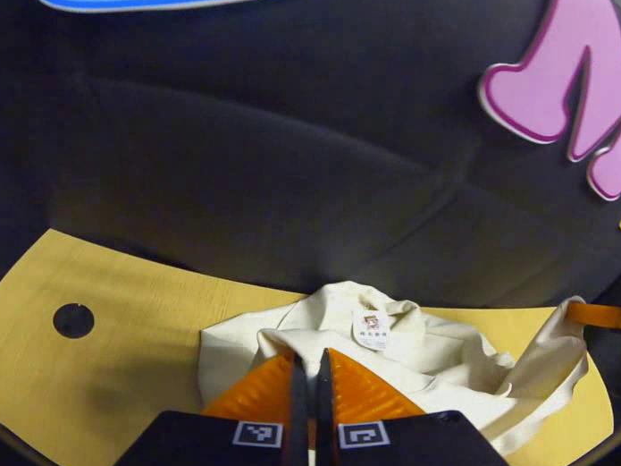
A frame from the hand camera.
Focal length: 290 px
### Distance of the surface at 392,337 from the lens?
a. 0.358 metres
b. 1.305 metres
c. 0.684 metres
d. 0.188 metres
a.

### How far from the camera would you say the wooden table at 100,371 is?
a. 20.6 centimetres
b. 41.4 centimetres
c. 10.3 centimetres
a.

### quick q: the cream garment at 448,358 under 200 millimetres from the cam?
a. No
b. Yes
a.

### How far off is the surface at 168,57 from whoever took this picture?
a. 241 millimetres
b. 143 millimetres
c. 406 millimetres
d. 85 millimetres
b.

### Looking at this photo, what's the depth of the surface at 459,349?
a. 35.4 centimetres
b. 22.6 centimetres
a.

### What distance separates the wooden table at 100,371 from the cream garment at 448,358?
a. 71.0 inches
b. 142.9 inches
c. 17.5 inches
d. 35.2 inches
c.

